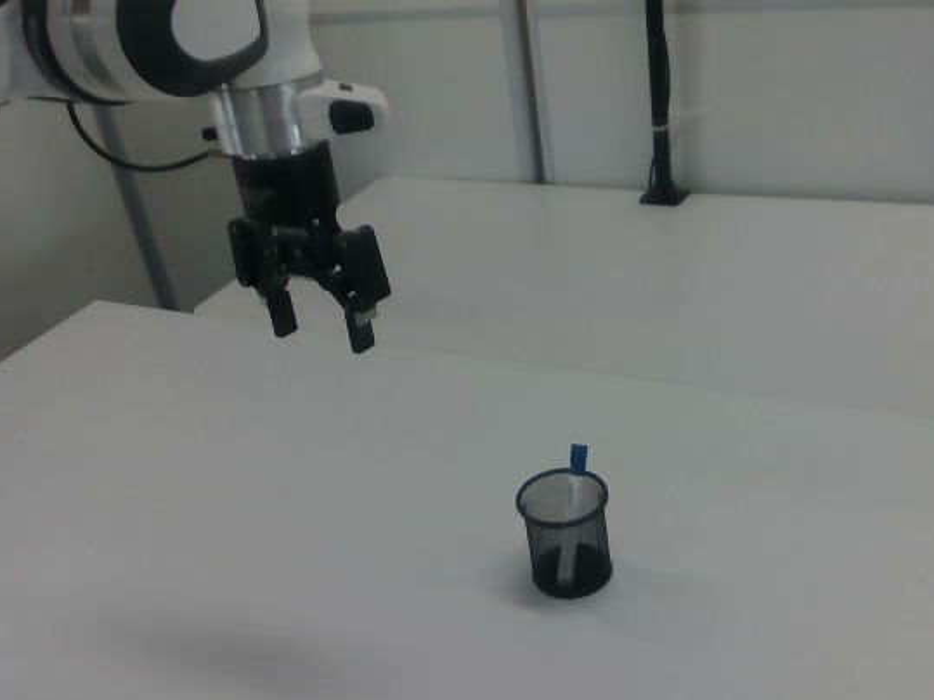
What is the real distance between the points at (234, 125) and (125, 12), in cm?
12.9
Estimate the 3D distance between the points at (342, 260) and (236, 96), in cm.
15.4
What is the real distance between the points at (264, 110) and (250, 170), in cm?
5.1
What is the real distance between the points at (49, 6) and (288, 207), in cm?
20.5
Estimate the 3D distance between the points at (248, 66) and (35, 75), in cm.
14.3
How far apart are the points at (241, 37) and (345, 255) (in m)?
0.177
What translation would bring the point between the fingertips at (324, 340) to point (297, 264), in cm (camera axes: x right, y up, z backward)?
-1.5, 5.9, 4.2
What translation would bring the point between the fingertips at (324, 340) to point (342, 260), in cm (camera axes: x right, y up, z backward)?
2.1, 6.2, 4.1
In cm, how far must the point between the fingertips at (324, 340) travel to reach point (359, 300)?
8.4
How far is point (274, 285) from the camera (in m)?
0.895
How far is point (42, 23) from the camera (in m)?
0.691
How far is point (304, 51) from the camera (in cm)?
76.8
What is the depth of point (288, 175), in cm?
79.0
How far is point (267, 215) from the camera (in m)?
0.805
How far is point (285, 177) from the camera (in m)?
0.790
